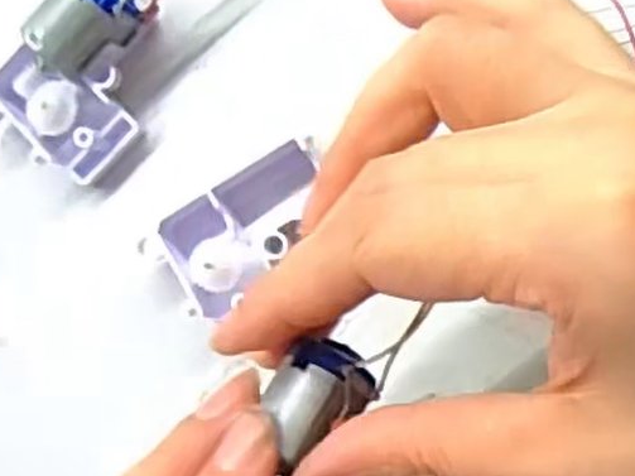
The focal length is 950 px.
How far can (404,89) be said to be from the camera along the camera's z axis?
185 millimetres

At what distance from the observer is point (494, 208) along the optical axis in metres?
0.15

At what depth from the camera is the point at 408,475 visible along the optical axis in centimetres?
17.1

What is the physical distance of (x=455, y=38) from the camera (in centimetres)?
17.9

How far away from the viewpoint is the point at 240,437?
178 mm

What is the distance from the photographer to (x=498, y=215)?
0.15 m

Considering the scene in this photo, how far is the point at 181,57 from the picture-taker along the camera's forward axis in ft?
0.84

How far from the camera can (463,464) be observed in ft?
0.55

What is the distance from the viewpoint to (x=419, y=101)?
7.27 inches
